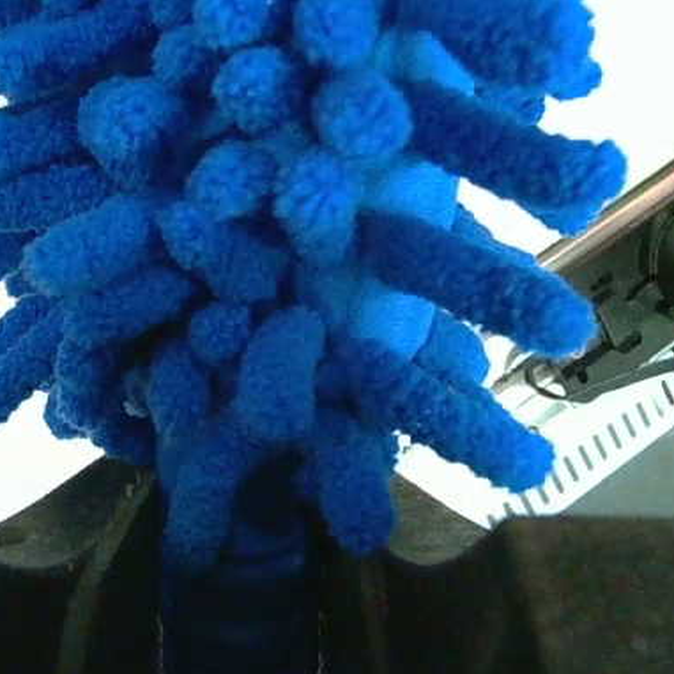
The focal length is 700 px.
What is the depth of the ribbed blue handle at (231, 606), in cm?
9.5
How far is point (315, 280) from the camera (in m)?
0.082
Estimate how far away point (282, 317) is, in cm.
8.2
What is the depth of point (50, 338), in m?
0.096
